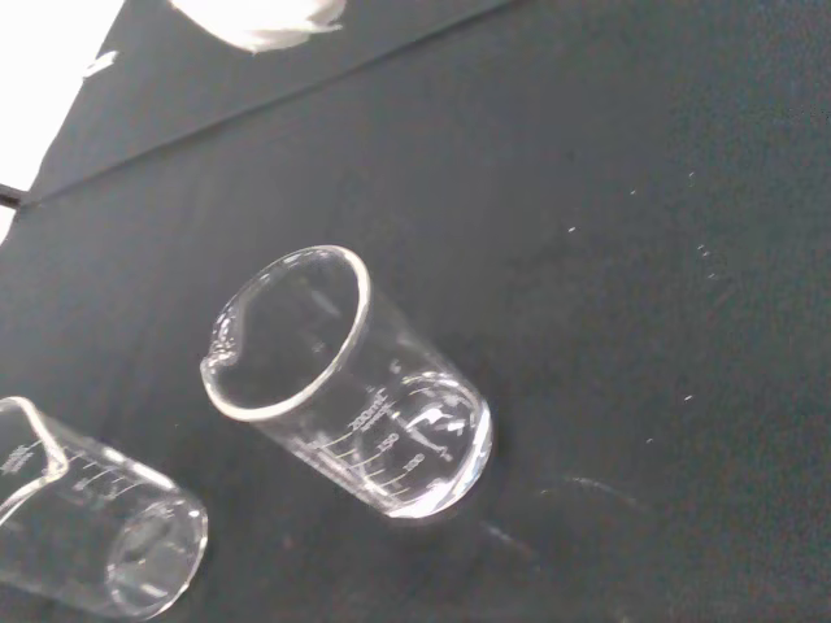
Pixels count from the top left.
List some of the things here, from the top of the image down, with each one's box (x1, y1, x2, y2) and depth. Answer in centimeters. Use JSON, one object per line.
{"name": "clear glass beaker", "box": [201, 247, 492, 519], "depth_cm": 29.9}
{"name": "clear glass beaker", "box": [0, 397, 208, 620], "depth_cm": 32.4}

